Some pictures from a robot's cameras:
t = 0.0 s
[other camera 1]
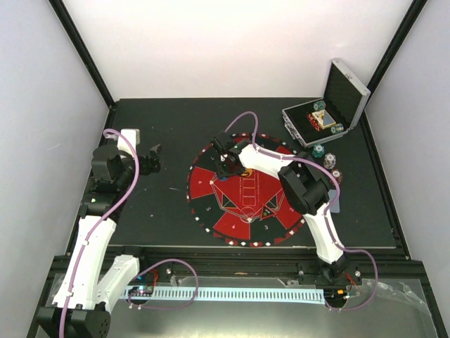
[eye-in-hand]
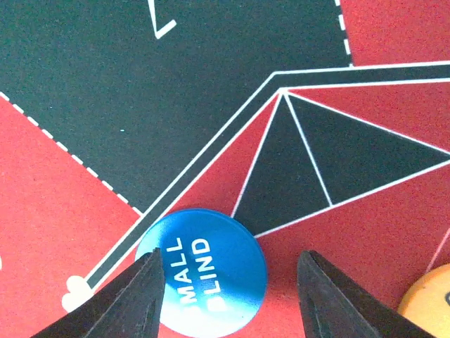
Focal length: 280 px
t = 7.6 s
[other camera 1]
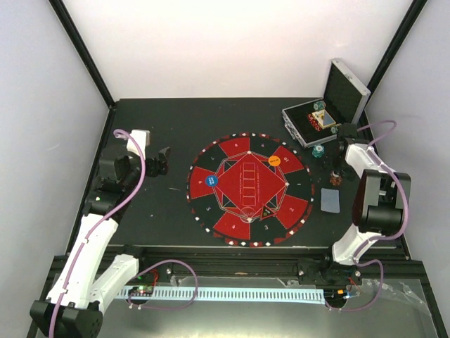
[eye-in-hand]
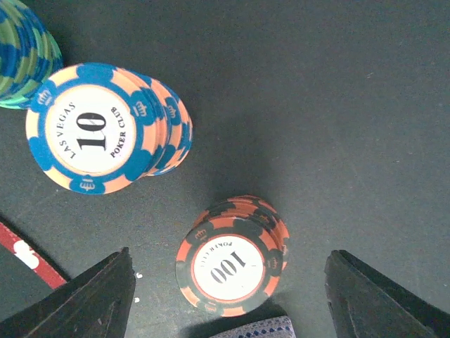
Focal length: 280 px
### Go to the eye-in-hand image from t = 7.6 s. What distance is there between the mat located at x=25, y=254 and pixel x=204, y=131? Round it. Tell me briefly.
The straight-line distance between the mat located at x=25, y=254 and pixel x=204, y=131 is 11 centimetres.

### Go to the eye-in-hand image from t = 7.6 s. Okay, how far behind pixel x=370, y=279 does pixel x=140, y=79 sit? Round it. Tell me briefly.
The depth of pixel x=140, y=79 exceeds that of pixel x=370, y=279 by 2 centimetres.

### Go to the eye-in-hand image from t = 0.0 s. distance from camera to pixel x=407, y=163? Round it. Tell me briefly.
In camera coordinates, pixel x=407, y=163 has a depth of 9 centimetres.

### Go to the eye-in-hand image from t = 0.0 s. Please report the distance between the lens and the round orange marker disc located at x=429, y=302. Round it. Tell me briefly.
The camera is separated from the round orange marker disc located at x=429, y=302 by 9 centimetres.

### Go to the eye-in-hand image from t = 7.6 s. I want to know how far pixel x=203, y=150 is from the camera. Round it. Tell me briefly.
The estimated depth of pixel x=203, y=150 from the camera is 14 centimetres.

